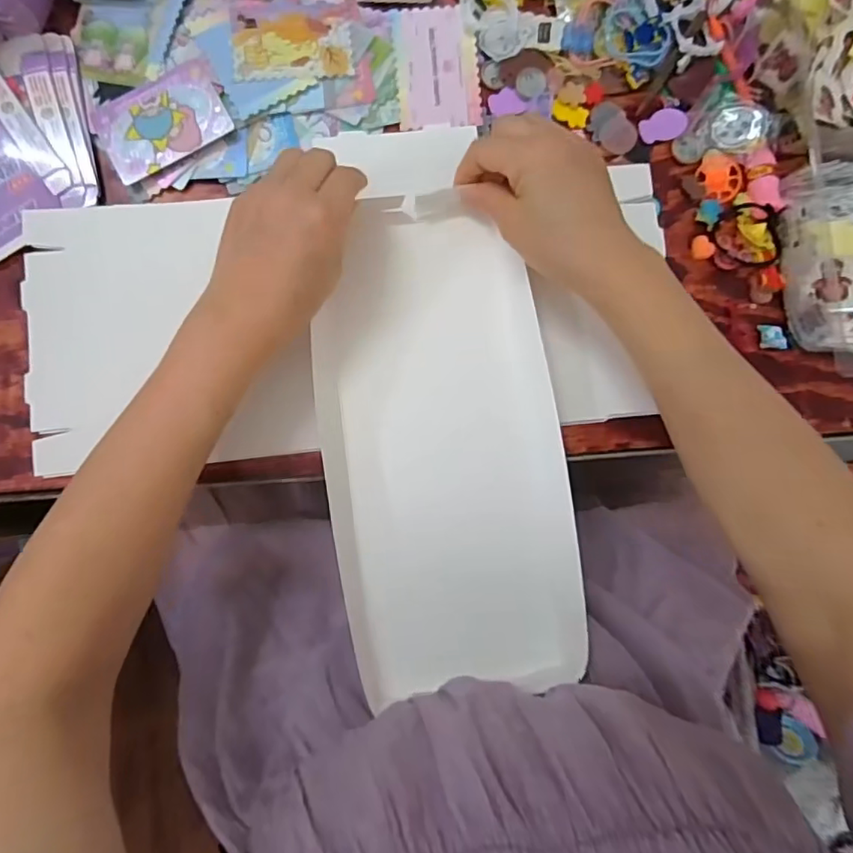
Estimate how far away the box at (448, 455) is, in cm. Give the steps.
Edge pixels: (393, 133), (478, 678)
Physical size ≈ 37.8 cm
Size in the image = sqrt((478 - 393)^2 + (678 - 133)^2) = 552 px
Focal length ≈ 560 px
Distance = focal length * physical size / size in the image = 560 * 37.8 / 552 = 38.3 cm
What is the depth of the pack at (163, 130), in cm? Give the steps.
Edge pixels: (100, 148), (218, 91)
Physical size ≈ 9.5 cm
Size in the image = sqrt((218 - 100)^2 + (148 - 91)^2) = 131 px
Distance = focal length * physical size / size in the image = 560 * 9.5 / 131 = 40.6 cm
